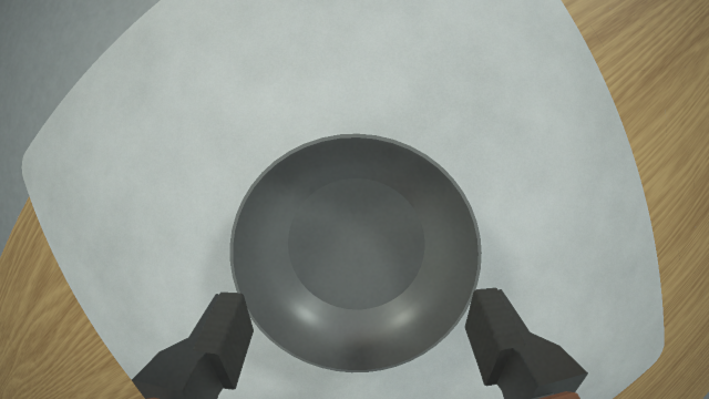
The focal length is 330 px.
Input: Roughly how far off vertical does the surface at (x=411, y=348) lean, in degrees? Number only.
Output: 7
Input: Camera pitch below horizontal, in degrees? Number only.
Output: 82
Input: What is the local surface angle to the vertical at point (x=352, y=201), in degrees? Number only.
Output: 90
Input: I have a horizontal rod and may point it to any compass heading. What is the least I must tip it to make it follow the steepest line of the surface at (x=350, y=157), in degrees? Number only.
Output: 45
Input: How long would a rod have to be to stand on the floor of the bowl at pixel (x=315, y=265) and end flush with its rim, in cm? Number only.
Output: 3
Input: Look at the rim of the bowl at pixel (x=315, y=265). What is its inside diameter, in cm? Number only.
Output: 10
